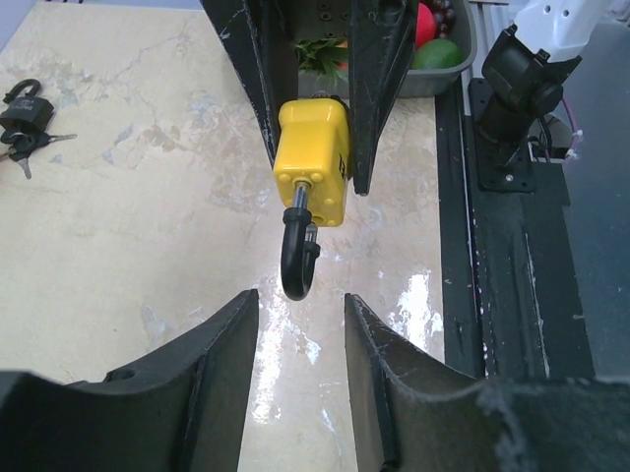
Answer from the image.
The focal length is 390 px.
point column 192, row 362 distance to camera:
3in
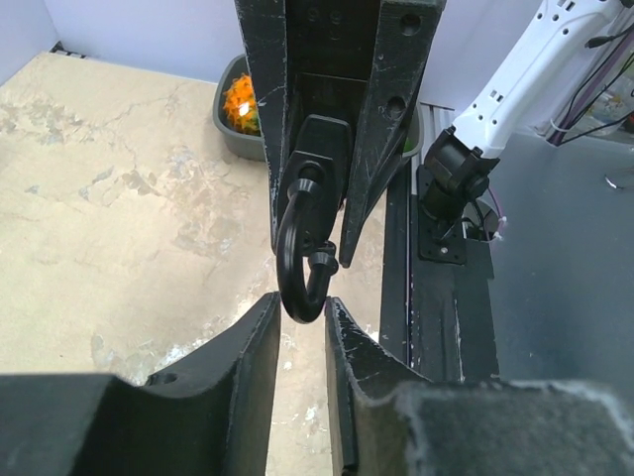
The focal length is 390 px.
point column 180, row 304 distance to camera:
19in
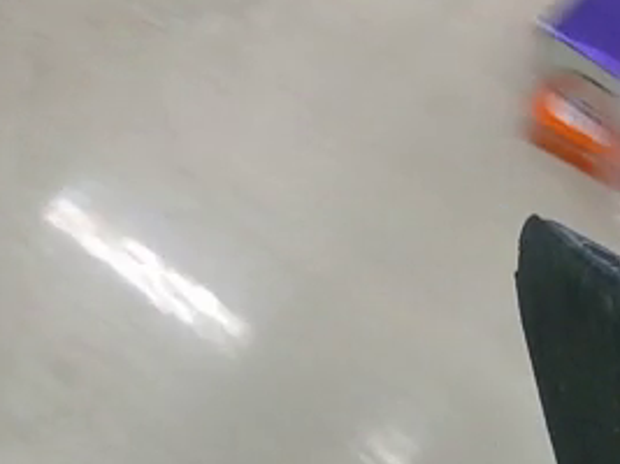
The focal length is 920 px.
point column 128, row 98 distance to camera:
17in
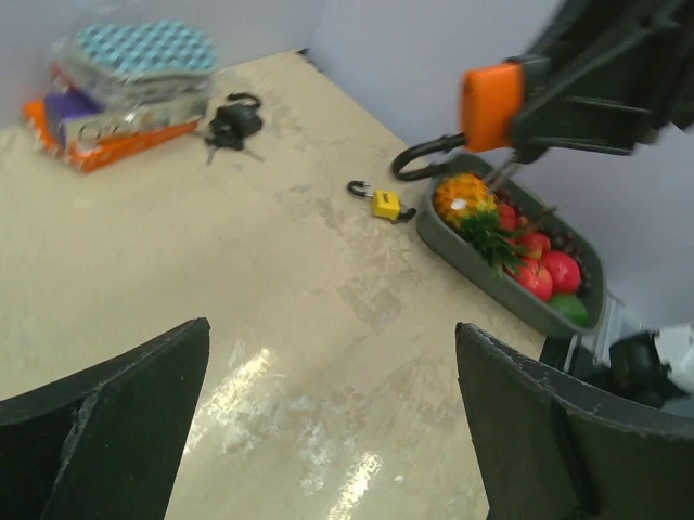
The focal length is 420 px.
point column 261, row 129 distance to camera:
26in
